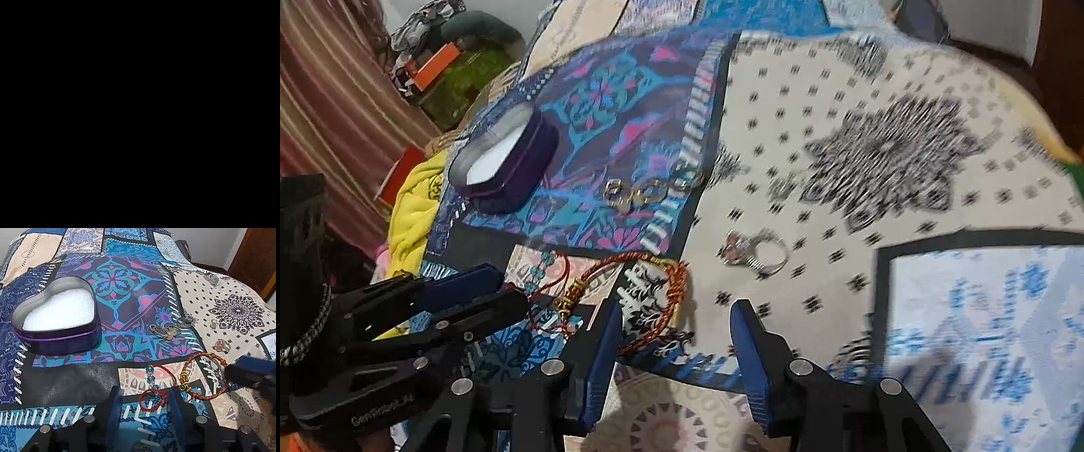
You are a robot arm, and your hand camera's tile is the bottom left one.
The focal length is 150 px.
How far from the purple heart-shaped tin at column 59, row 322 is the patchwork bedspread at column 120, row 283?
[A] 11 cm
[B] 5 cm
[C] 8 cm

A

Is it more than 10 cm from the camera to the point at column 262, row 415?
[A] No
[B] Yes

B

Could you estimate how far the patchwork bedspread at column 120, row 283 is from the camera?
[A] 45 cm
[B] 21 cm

B

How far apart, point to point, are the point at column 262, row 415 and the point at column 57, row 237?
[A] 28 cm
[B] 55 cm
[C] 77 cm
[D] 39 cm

C

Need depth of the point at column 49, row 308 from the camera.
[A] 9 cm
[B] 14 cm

B

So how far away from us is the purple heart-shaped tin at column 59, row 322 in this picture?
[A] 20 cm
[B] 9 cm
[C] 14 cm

C

